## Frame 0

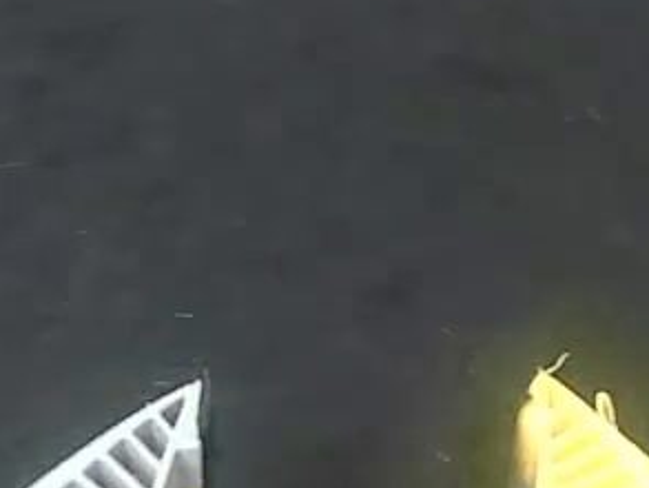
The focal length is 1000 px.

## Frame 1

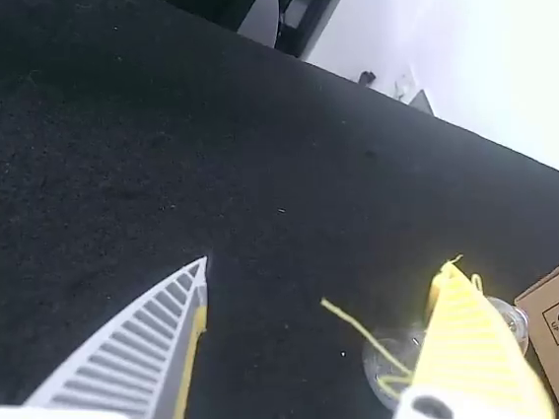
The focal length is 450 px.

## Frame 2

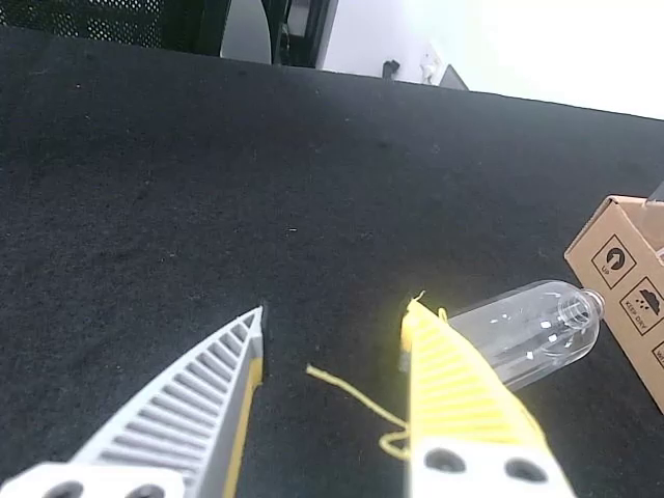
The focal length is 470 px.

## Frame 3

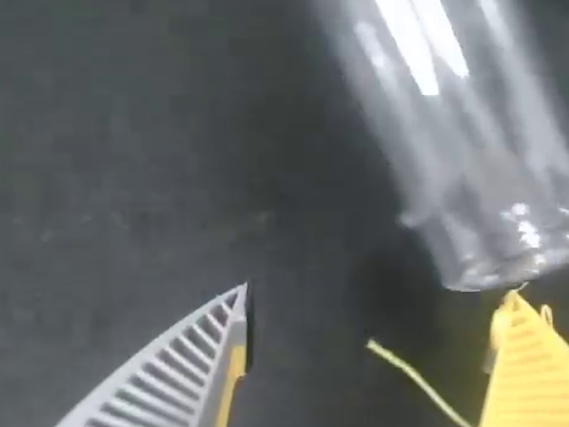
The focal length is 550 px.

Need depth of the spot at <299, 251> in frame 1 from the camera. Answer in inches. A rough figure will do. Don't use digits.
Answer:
ten inches
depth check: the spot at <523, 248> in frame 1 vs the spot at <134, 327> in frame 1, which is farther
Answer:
the spot at <523, 248> in frame 1
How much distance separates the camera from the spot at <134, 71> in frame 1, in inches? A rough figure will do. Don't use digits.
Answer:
twelve inches
